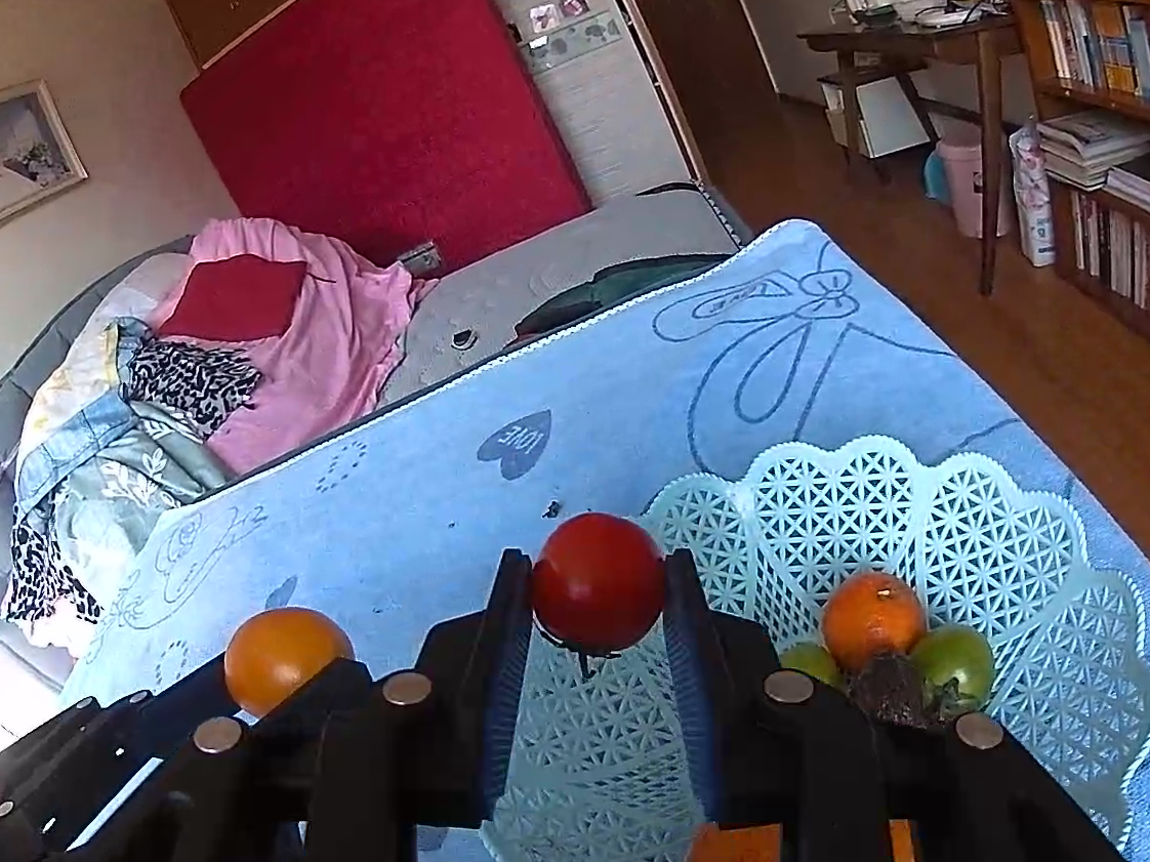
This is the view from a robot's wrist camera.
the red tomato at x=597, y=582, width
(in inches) Around 1.1 inches, I'd say.
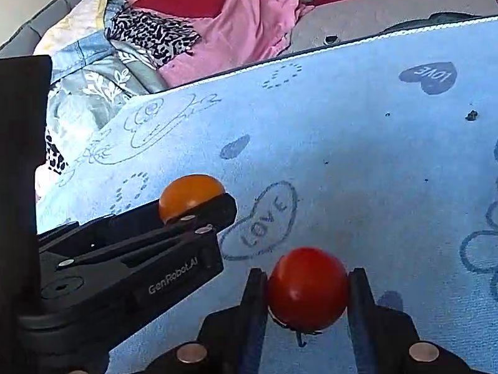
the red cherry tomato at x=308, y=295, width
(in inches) Around 1.1 inches, I'd say.
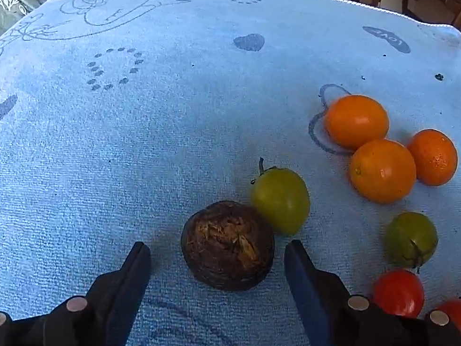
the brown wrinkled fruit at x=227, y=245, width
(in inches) Around 1.6 inches, I'd say.
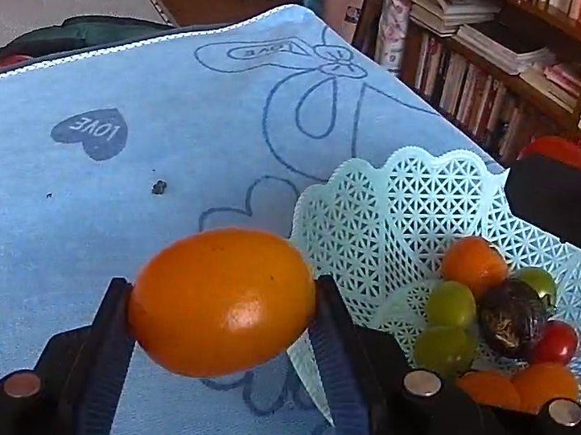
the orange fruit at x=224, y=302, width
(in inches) Around 1.7 inches, I'd say.
